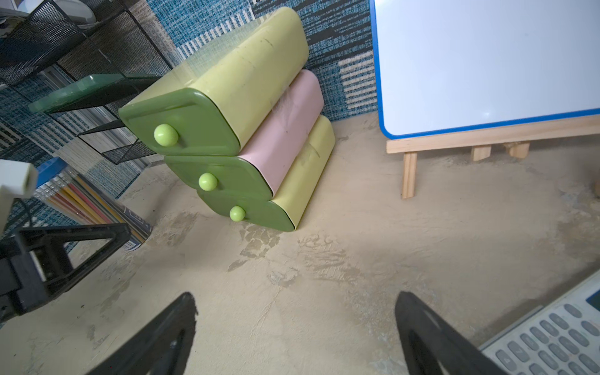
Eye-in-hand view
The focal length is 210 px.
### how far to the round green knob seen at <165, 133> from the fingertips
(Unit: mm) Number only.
230

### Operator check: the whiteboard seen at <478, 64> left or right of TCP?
right

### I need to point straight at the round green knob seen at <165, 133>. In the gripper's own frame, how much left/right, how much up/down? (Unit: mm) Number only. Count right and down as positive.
[-149, -31]

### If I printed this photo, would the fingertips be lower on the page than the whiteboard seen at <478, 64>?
yes

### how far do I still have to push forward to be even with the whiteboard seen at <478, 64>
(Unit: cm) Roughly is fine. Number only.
17

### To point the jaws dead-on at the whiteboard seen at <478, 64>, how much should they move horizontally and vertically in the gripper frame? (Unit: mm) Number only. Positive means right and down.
[175, -95]

